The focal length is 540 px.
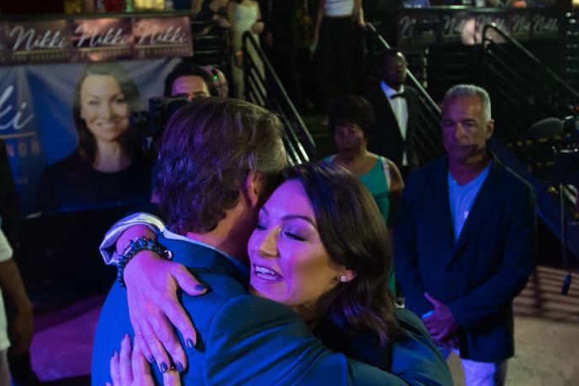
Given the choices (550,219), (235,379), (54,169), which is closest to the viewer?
(235,379)

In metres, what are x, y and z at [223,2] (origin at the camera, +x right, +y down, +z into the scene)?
(-0.91, -2.57, 7.30)

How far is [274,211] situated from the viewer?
1.21 metres

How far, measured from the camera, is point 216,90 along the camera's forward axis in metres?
3.61

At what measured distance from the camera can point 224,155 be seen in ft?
3.99

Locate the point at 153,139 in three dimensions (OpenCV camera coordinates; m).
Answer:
(-0.58, -0.23, 2.26)

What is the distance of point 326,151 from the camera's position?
7.75 metres

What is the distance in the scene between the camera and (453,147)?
2.85 metres

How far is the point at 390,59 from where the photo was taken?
6121 millimetres

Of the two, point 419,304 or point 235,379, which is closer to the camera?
point 235,379

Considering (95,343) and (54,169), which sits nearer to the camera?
(95,343)

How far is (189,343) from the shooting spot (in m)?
1.01

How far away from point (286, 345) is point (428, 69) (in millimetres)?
8601

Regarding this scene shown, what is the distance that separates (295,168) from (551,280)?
18.7ft

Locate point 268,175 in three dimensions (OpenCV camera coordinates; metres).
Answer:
(-0.05, -0.04, 1.29)

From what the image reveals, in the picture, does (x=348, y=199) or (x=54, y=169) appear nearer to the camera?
(x=348, y=199)

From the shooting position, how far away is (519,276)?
2.76 metres

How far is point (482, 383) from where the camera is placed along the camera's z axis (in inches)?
111

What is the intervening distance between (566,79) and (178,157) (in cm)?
974

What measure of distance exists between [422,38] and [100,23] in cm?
453

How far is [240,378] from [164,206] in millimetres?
484

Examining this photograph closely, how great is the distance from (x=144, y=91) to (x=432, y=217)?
3.95 metres

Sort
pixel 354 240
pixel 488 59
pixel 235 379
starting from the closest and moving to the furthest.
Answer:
pixel 235 379 → pixel 354 240 → pixel 488 59
